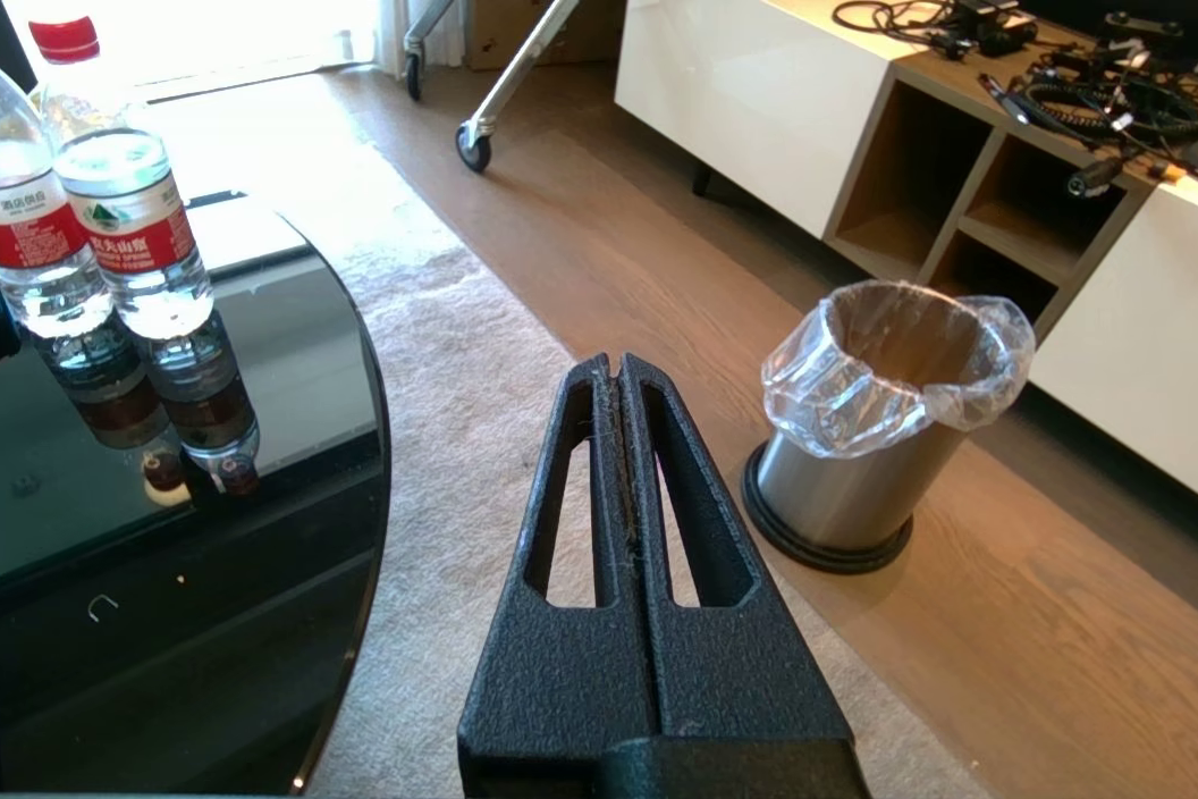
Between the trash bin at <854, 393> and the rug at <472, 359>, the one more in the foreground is the trash bin.
